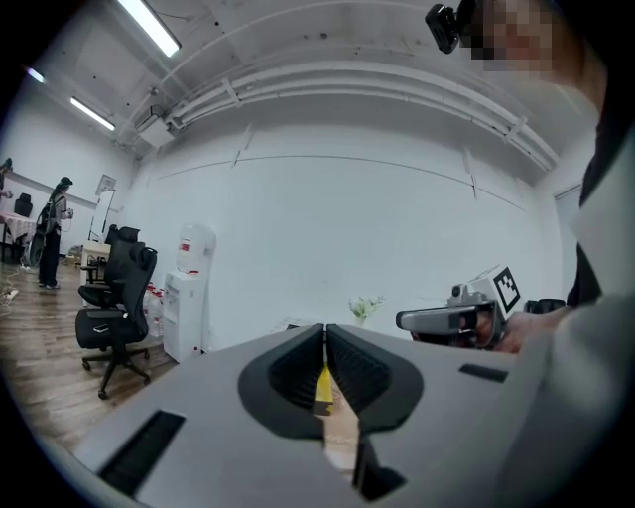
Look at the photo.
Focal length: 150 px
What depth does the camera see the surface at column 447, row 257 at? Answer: 971 mm.
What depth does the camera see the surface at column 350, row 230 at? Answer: 1117 mm.
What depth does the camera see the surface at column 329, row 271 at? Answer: 1099 mm.
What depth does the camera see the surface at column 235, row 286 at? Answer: 1206 mm.
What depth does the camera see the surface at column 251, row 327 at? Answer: 1132 mm.
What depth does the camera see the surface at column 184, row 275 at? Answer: 1067 mm.
